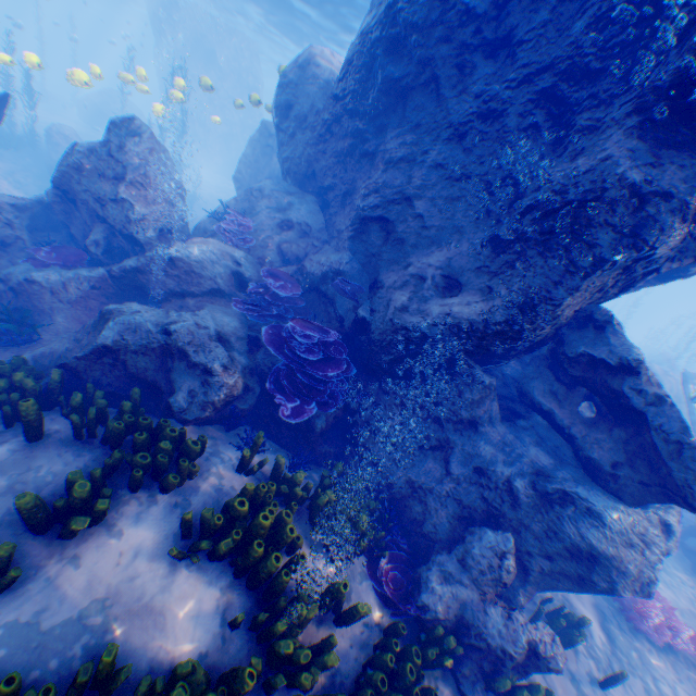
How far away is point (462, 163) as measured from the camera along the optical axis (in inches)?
259

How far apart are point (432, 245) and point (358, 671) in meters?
6.71

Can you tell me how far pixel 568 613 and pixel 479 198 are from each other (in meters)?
7.84

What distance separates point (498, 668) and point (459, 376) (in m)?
4.36

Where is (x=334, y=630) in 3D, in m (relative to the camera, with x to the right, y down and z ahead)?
(-0.17, 3.55, 4.38)

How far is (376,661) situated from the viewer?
413 centimetres

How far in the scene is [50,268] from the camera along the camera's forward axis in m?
7.76

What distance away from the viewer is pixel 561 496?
570cm

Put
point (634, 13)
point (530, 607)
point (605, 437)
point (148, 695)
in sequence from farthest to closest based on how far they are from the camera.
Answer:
point (530, 607) > point (605, 437) > point (634, 13) > point (148, 695)

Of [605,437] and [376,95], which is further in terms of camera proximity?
[376,95]

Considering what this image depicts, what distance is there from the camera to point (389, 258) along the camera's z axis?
25.1ft

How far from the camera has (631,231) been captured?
15.3 feet

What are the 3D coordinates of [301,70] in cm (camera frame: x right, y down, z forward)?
(-136, -816, 1022)

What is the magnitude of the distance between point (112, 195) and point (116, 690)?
887 centimetres

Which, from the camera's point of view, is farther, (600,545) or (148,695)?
(600,545)

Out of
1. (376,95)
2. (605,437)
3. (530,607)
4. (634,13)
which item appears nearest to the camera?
(634,13)

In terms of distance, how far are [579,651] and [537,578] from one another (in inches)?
89.7

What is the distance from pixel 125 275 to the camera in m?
7.83

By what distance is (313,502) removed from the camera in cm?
545

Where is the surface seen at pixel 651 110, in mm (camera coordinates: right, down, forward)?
(3838, -3001, 4395)

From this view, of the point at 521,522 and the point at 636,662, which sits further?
the point at 636,662

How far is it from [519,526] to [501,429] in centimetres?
168

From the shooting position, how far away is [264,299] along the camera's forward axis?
7965 mm
